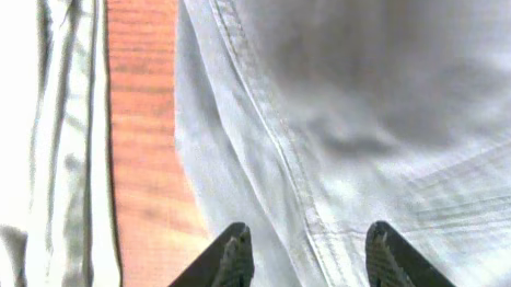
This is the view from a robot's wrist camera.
> Is the grey cloth seen at [417, 62] leftward or rightward of the gripper?
right
> What's the distance to the grey cloth seen at [417, 62] from the camera position (millimeters)?
181
